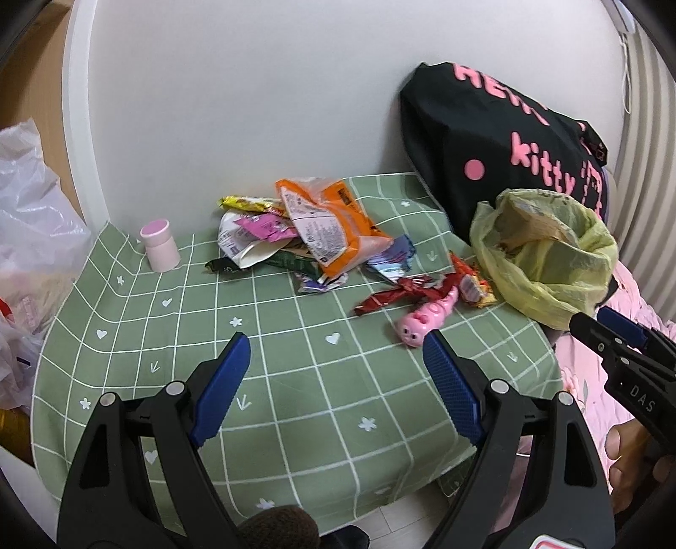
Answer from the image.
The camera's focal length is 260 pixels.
1. For this image, is the camera closer to the tabletop at (296, 380) or not, when compared with the wrappers at (313, 228)?
yes
2. depth of the point at (142, 294)
287 millimeters
3. Between the tabletop at (296, 380) and the point at (155, 305), what's the distance?
214 millimeters
4. How much is the distance from the wrappers at (313, 228) to the point at (289, 343)?
131 millimeters
5. Does the point at (289, 343) appear deeper in the image than the point at (345, 175)?
no
6. does the point at (283, 193) sit further than 400 millimeters away from the lens
no
